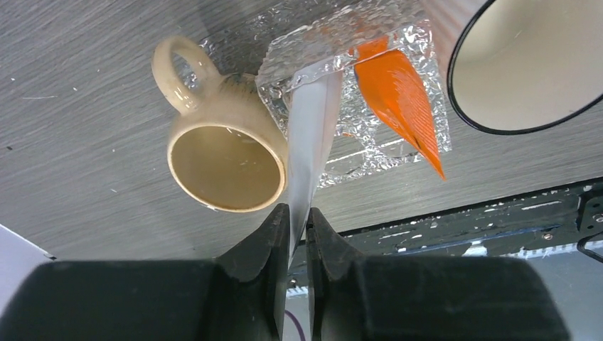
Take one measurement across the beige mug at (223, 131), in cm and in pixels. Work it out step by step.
Real size: about 11.7 cm
Opposite edges: (211, 61), (237, 212)
Apparent size = sqrt((237 - 211)^2 + (212 - 61)^2) = 153 px
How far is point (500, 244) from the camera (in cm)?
40.2
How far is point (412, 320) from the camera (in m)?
0.030
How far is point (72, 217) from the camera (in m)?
0.424
